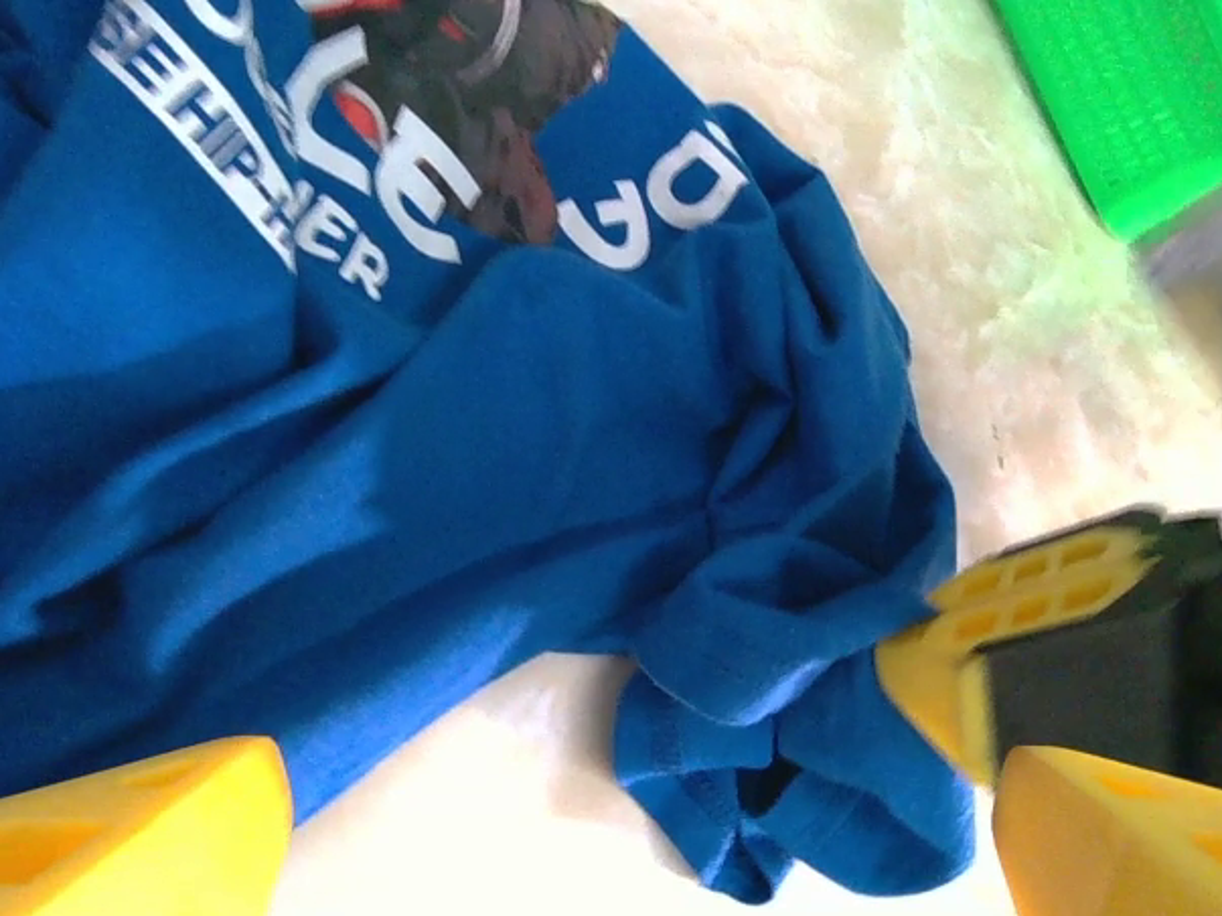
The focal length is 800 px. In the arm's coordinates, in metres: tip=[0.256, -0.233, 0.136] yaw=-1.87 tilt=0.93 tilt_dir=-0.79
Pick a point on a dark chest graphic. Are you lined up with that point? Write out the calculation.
Dark chest graphic: pixel (477, 49)
Spot straight below the gripper: (370, 770)
Error right in the picture: about -0.008 m (as if seen from straight overhead; perspective puts the point's pixel right of the landing spot)
Error up in the picture: about 0.169 m
Picture right, in the arm's axes = (cos(yaw), sin(yaw)) = (cos(-1.87), sin(-1.87)) = (-0.295, -0.956)
Picture up, in the arm's axes = (-sin(yaw), cos(yaw)) = (0.956, -0.295)
Move = error right * picture right + error up * picture up = -0.008 * (-0.295, -0.956) + 0.169 * (0.956, -0.295) = (0.164, -0.042) m
Goal = tip + move = (0.256, -0.233) + (0.164, -0.042) = (0.420, -0.275) m
Distance to move = sqrt(0.164^2 + (-0.042)^2) = 0.169 m
Lined up (within 0.02 m)? 0.169 >= 0.02, so no
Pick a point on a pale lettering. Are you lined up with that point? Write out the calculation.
Pale lettering: pixel (331, 126)
Spot straight below the gripper: (370, 770)
Error right in the picture: about -0.038 m
Error up in the picture: about 0.133 m
Picture right, in the arm's axes = (cos(yaw), sin(yaw)) = (cos(-1.87), sin(-1.87)) = (-0.295, -0.956)
Picture up, in the arm's axes = (-sin(yaw), cos(yaw)) = (0.956, -0.295)
Move = error right * picture right + error up * picture up = -0.038 * (-0.295, -0.956) + 0.133 * (0.956, -0.295) = (0.138, -0.003) m
Goal = tip + move = (0.256, -0.233) + (0.138, -0.003) = (0.394, -0.236) m
Distance to move = sqrt(0.138^2 + (-0.003)^2) = 0.138 m
Lined up (within 0.02 m)? 0.138 >= 0.02, so no
